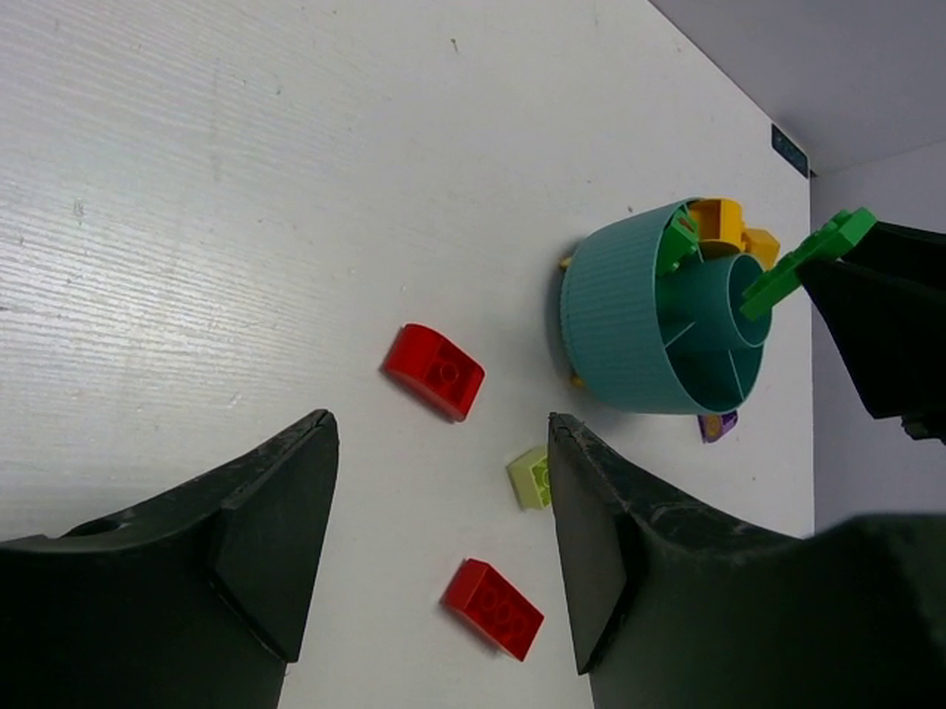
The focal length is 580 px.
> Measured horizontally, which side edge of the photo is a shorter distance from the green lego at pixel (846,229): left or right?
right
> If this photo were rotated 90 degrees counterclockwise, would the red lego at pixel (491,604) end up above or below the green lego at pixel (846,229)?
below
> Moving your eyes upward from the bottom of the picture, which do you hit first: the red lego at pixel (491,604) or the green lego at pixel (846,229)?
the red lego
